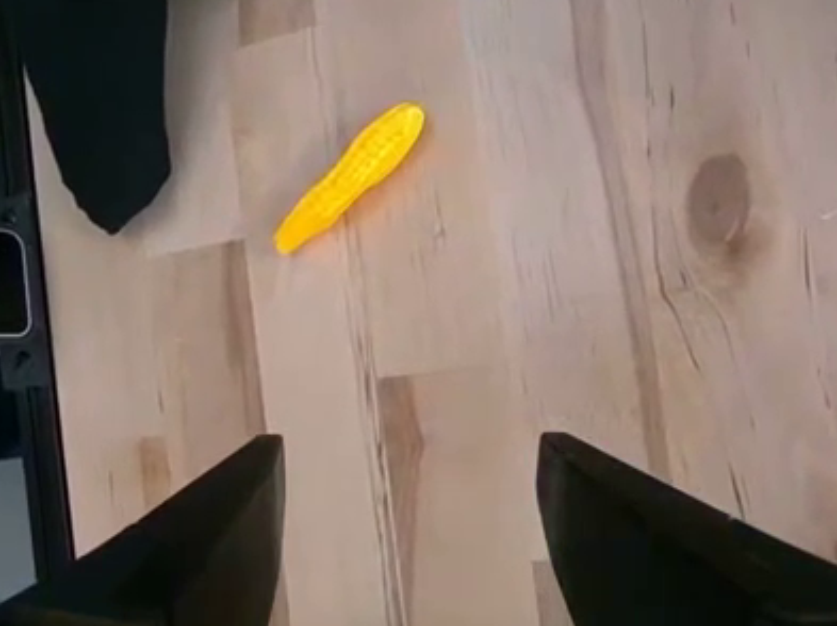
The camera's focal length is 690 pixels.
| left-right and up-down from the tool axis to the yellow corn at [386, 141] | 0.1 cm to the left; 3.8 cm up |
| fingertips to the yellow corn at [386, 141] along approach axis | 13.4 cm |
